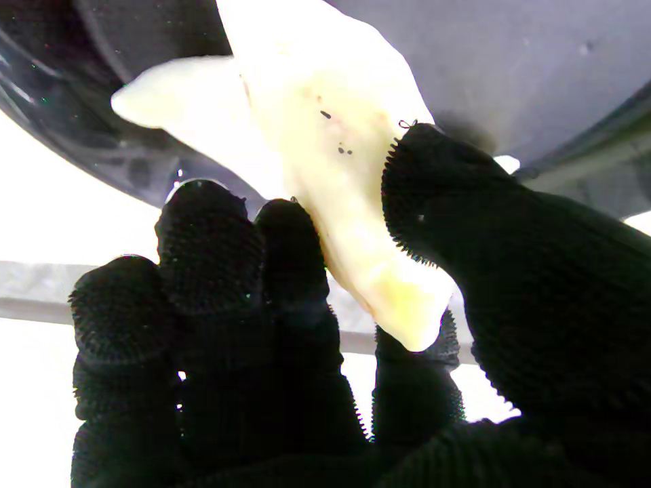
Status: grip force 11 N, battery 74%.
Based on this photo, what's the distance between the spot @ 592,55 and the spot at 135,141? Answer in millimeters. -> 160 millimetres
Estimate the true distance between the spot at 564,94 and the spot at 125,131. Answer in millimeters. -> 159 millimetres
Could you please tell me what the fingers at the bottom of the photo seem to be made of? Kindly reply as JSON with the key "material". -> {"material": "rubber"}
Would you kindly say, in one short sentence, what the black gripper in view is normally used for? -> It is normally used for grasping and holding objects.
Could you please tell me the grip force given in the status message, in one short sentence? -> The grip force is 11 N.
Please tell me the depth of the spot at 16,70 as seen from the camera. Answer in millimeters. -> 96 millimetres
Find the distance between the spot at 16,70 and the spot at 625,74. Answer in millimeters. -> 178 millimetres
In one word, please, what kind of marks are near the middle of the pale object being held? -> Spots
